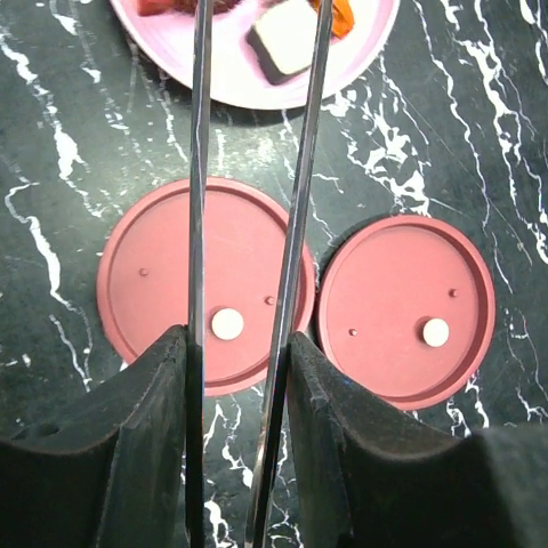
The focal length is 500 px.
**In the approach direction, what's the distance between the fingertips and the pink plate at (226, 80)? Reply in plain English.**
Depth-wise, along the approach, the pink plate at (226, 80) lies in front of the fingers by 22.0 centimetres.

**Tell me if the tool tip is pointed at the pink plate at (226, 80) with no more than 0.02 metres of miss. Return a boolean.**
false

